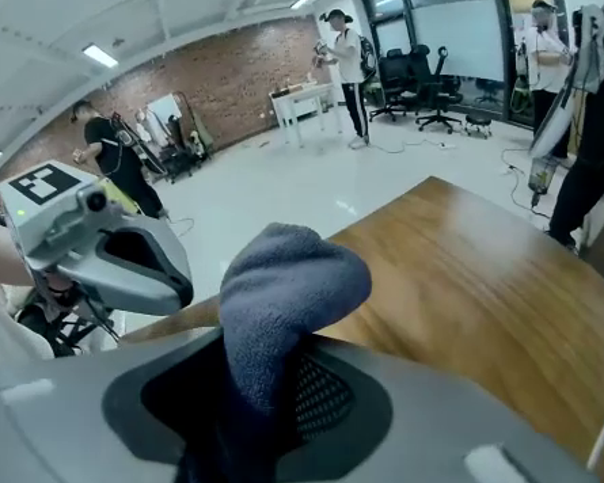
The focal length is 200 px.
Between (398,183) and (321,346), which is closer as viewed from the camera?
(321,346)

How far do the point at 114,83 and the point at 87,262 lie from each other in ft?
17.246

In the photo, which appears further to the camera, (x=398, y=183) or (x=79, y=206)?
(x=398, y=183)

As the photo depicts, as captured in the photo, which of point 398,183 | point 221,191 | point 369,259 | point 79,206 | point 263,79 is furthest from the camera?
point 263,79

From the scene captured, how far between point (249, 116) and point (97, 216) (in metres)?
4.954

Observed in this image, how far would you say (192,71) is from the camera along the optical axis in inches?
119.31

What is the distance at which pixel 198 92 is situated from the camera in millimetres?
3325

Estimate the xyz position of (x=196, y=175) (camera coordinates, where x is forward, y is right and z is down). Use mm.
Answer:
(3279, -1891, -1212)

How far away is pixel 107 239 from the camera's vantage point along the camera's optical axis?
0.119 metres

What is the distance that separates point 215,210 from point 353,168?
1.550 meters

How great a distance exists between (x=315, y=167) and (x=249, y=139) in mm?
2785

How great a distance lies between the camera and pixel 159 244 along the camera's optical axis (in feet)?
0.437

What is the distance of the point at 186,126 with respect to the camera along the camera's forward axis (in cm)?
340.0

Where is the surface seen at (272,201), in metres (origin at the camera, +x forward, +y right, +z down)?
(1.977, -0.286, -0.395)

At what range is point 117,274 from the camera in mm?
98

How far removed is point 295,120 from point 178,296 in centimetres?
312.4

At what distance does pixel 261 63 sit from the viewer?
3.586 metres

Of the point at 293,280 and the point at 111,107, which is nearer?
the point at 293,280

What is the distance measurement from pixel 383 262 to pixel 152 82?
200.32 inches

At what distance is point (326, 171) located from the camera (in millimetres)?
2170

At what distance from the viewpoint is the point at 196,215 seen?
85.39 inches

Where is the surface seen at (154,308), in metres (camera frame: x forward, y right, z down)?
(0.104, -0.090, 0.044)

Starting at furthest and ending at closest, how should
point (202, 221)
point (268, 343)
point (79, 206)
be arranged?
1. point (202, 221)
2. point (79, 206)
3. point (268, 343)
